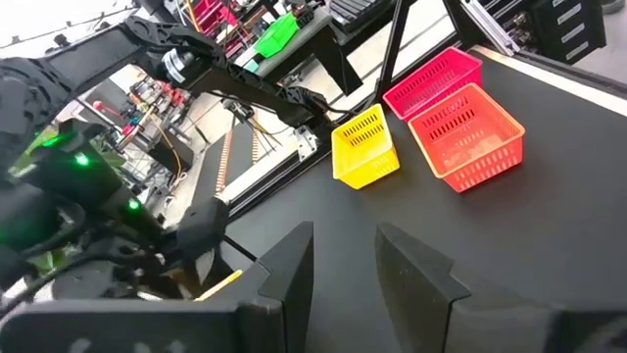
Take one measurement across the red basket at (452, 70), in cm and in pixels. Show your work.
Actual size ≈ 17.3 cm
Edge pixels: (387, 103), (479, 59)
Size in the image = √((479 − 387)² + (103 − 59)²) = 102 px
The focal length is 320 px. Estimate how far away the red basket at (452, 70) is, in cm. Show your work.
Distance = focal length × actual size / size in the image = 320 × 17.3 / 102 = 54.3 cm
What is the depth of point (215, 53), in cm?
49.1
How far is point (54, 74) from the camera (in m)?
0.303
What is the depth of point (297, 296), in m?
0.066
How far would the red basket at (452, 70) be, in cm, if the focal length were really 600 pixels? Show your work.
Distance = focal length × actual size / size in the image = 600 × 17.3 / 102 = 101.8 cm
